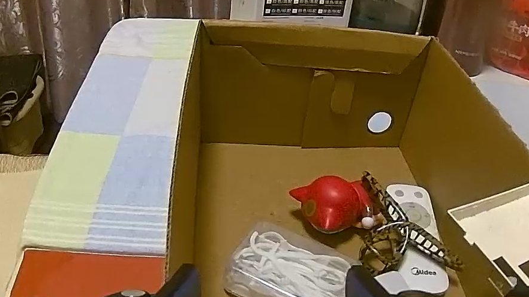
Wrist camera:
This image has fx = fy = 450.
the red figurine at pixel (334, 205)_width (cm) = 5.6
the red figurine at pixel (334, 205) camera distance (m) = 0.335
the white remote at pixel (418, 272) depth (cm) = 31.8
